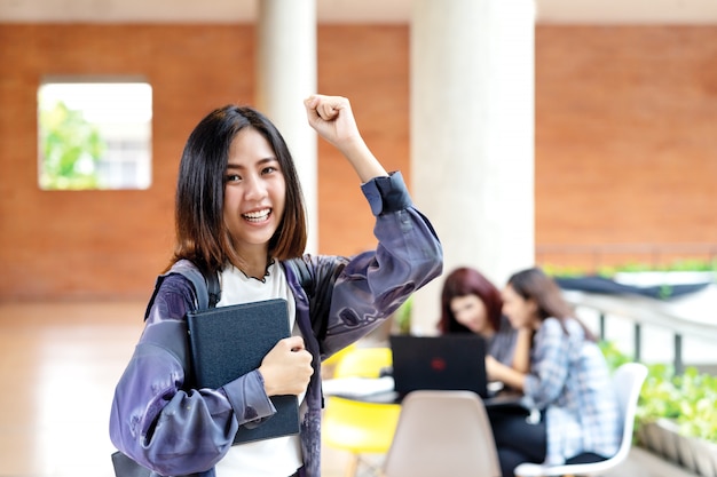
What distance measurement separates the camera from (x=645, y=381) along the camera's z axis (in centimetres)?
611

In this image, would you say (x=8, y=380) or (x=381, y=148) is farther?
(x=381, y=148)

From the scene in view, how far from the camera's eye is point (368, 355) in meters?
5.58

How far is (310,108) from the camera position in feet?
4.94

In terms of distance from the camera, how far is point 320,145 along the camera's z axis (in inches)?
711

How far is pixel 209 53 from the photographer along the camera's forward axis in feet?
58.7

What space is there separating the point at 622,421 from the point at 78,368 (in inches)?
271

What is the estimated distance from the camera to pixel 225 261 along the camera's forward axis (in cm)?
148

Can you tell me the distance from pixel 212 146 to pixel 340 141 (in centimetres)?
19

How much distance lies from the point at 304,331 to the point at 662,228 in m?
17.6

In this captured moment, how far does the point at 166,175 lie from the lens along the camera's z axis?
17.8 m

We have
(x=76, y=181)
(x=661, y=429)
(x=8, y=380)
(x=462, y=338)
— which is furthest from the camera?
(x=76, y=181)

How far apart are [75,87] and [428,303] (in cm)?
1273

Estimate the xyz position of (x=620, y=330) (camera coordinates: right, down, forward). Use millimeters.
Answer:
(2024, 709, 7785)

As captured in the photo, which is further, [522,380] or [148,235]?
[148,235]

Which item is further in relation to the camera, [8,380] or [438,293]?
[8,380]

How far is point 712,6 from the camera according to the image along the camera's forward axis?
16.8 m

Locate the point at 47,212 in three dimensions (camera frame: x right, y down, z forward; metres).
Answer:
(-5.48, -0.46, 17.75)

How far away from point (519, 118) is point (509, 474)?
2.44 m

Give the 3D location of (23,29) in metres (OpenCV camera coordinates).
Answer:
(-5.86, -3.67, 17.62)

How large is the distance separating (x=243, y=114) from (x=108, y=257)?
16.8 metres

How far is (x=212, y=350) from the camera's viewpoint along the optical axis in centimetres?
135

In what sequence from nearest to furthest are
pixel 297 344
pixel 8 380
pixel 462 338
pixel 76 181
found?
pixel 297 344 → pixel 462 338 → pixel 8 380 → pixel 76 181
